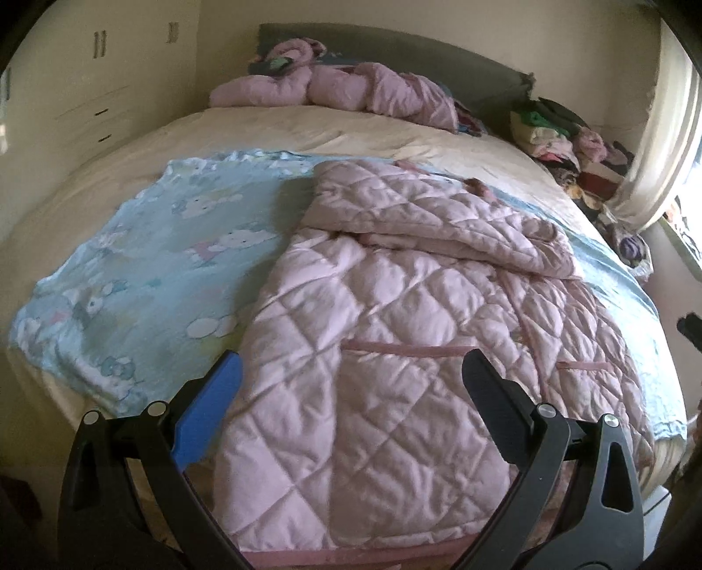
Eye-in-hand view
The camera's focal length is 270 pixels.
Q: Assess if the spot at <369, 56> is at a larger distance from the camera than the pink quilted coat at <394, 316>.
A: yes
Q: Check whether the distance from the camera to the light blue cartoon-print sheet at <143, 272> is below 10 cm.
A: no
Q: How far is the spot at <541, 456> from where the picture was taken? In centimetres, please.
A: roughly 4.4 cm
Q: how far away is the spot at <348, 429> from the camera in this shot
In centimetres, please.
A: roughly 17.3 cm
Q: Depth to the spot at <278, 333>, please. In centimetres, please.
A: roughly 21.6 cm
